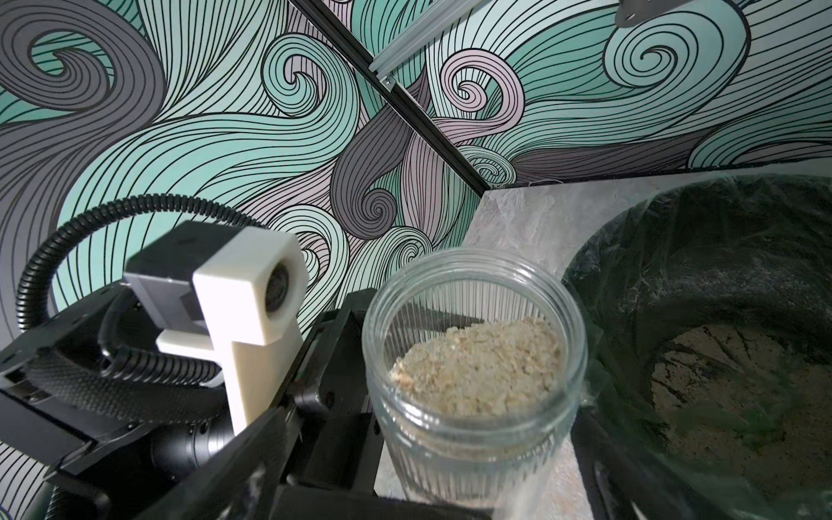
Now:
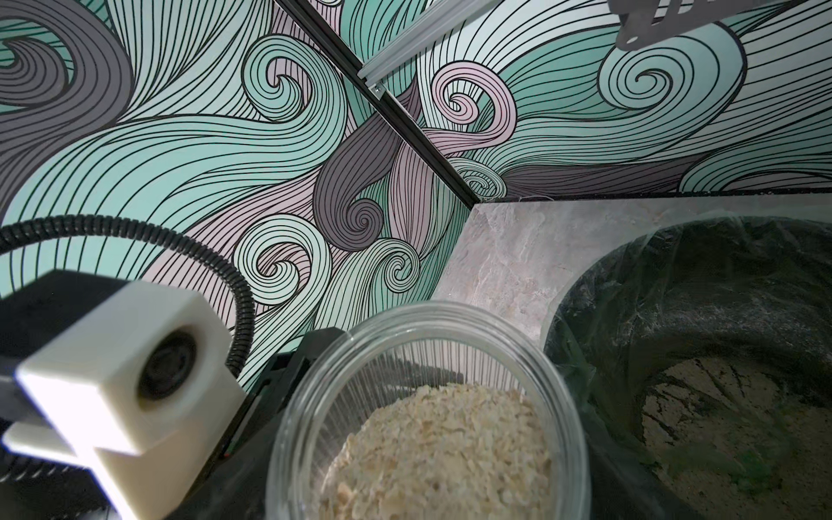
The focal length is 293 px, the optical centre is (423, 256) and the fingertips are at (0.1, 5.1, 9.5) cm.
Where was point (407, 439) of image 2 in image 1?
[448, 350]
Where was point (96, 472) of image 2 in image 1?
[223, 366]
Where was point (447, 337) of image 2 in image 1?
[473, 278]
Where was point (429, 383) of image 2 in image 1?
[456, 325]
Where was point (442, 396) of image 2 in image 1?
[469, 329]
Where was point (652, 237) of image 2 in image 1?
[652, 201]
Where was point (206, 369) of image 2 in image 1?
[294, 298]
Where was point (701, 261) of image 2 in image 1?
[701, 223]
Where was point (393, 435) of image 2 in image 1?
[435, 350]
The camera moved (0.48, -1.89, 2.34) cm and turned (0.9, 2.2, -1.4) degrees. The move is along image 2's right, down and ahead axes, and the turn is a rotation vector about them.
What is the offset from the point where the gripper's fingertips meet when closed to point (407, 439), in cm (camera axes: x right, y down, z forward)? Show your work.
Match in image 1: (448, 350)
Lens distortion: small
Without the rotation = (448, 350) rotated by (-0.9, -2.2, 1.4) degrees = (434, 355)
Shift in y = 355 − 439 = -84 px
Pixels from centre = 355 − 256 = 99 px
Depth = (focal length × move down − pixels from centre × move ahead) ÷ shift = (293 × (-1.89) − 99 × 2.34) ÷ (-84) = (-553.77 − 231.66) ÷ (-84) = -785.43 ÷ (-84) = 9.4 cm
Right of the camera ≈ -0.5 cm
Down from the camera ≈ 5.5 cm
From the fingertips = (right, down, depth) − fingertips = (-0.5, 5.5, 9.4) − (0.1, 5.1, 9.5) = (-0.6, 0.4, -0.1) cm
Is that point where the fingertips would close? yes
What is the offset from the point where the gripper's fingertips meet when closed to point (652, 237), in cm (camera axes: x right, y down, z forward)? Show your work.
Match in image 1: (652, 201)
Lens distortion: small, but non-square pixels can throw off triangulation
Estimated depth ≈ 20.8 cm
Right of the camera = (x − centre x) × depth ÷ focal length = (652 − 423) × 20.8 ÷ 293 = 16.3 cm
Down from the camera = (y − centre y) × depth ÷ focal length = (237 − 256) × 20.8 ÷ 293 = -1.3 cm
From the fingertips = (right, down, depth) − fingertips = (16.3, -1.3, 20.8) − (0.1, 5.1, 9.5) = (16.2, -6.4, 11.3) cm
Is that point where the fingertips would close? no
